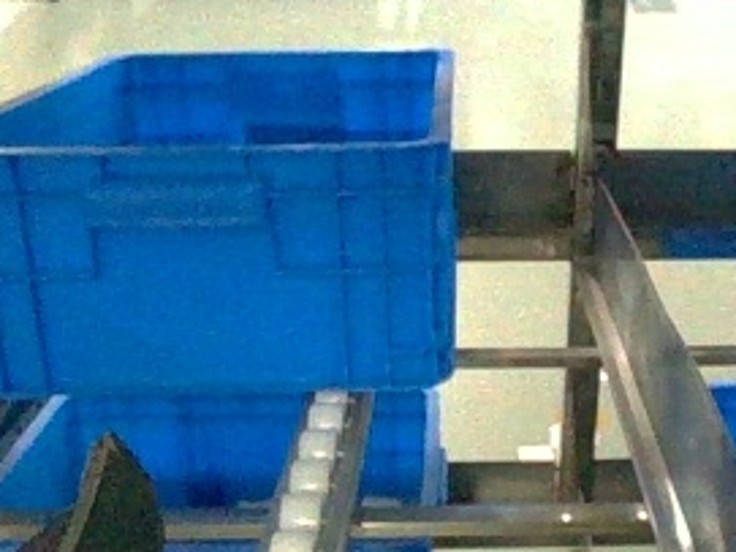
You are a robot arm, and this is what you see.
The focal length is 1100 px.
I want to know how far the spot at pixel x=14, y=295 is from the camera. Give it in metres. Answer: Somewhere near 0.70 metres.
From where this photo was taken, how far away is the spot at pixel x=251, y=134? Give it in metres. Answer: The spot at pixel x=251, y=134 sits about 1.08 metres away.
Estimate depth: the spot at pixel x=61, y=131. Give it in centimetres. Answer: Depth: 91 centimetres.
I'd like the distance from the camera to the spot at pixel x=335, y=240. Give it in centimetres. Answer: Approximately 67 centimetres.
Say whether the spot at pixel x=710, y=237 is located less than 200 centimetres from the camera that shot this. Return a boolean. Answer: true
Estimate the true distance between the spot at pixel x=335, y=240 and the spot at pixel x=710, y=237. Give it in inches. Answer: I get 21 inches.
